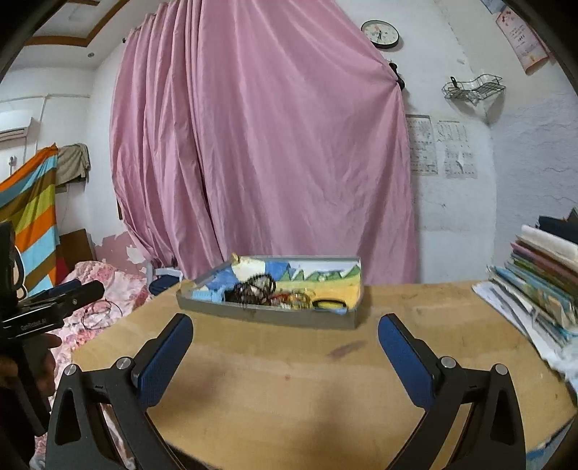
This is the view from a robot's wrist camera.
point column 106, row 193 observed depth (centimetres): 154.8
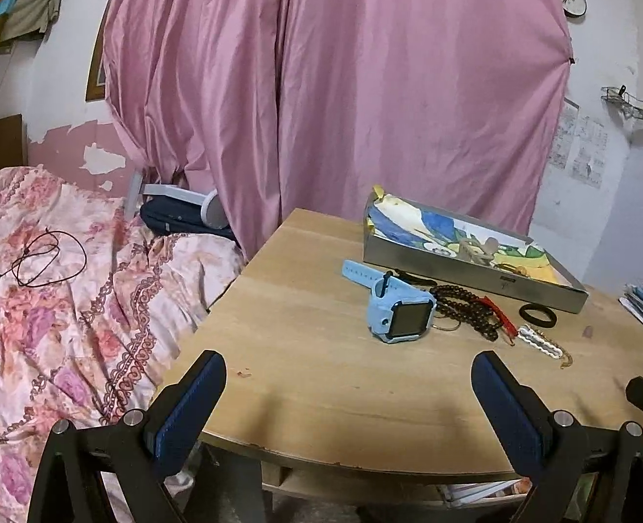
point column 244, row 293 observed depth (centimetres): 25.6
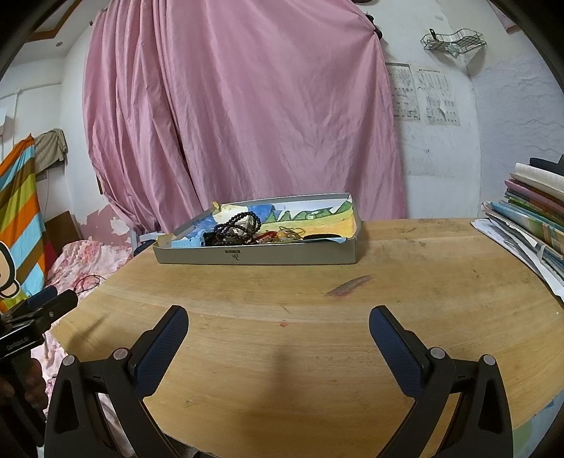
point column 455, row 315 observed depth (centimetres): 14.7
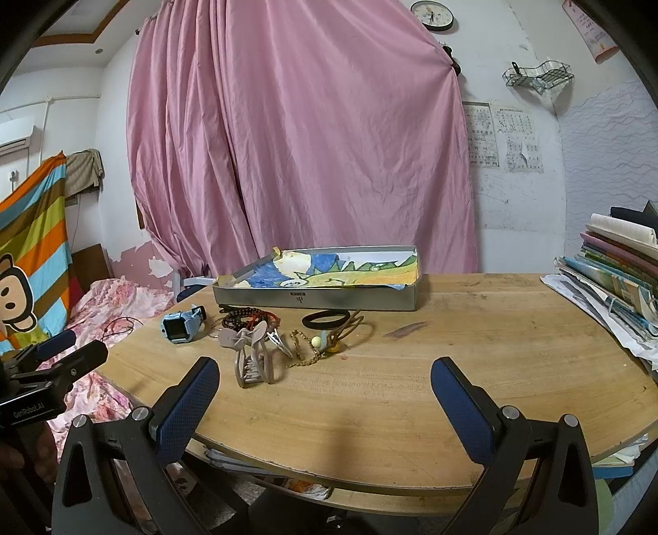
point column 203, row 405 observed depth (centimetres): 8.3
